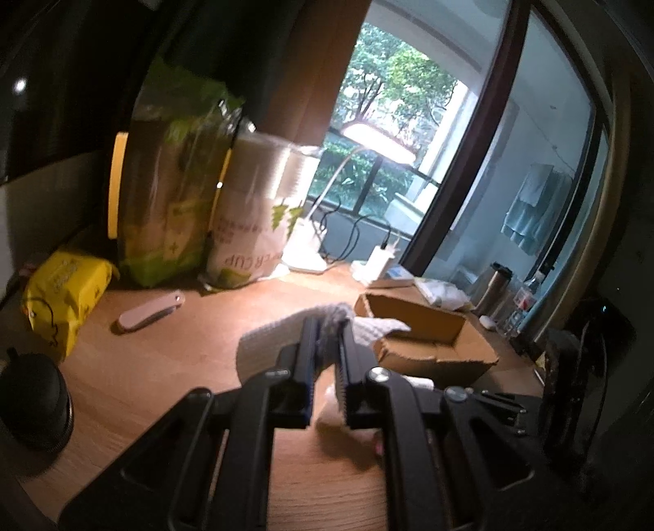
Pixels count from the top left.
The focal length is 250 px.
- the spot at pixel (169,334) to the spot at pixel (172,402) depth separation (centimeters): 6.1
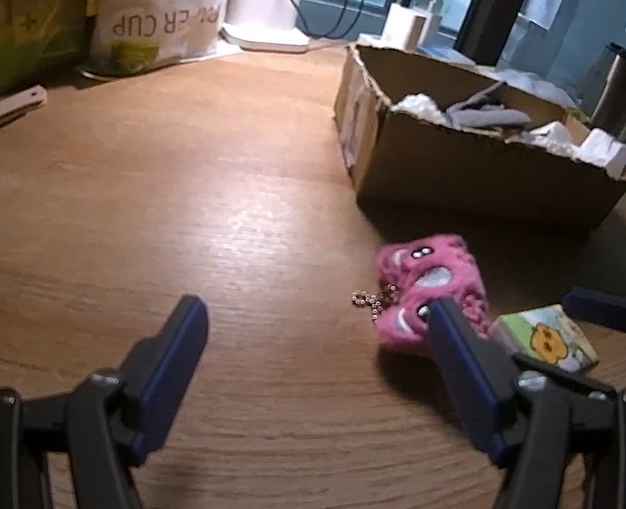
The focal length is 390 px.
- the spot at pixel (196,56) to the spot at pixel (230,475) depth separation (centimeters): 20.9
